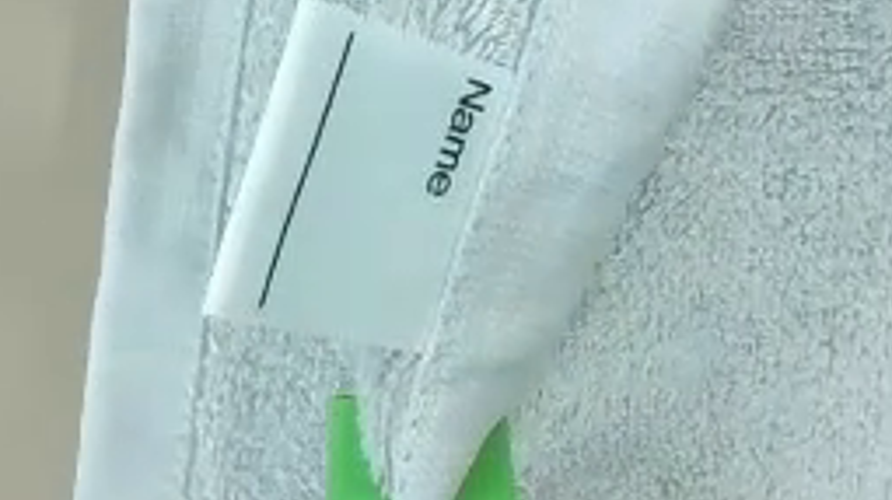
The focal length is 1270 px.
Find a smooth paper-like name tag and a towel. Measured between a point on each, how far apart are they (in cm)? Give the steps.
Smooth paper-like name tag: pixel (376, 134), depth ≈ 13.5 cm
Towel: pixel (813, 298), depth ≈ 17.5 cm
Offset across the image ≈ 6.7 cm
Depth offset = 17.5 − 13.5 = 4.0 cm
Straight-line distance = √(offset across the image² + depth offset²) = √(6.7² + 4.0²) = 7.8 cm
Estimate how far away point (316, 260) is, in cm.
13.9
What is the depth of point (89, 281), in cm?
22.3
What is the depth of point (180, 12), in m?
0.187
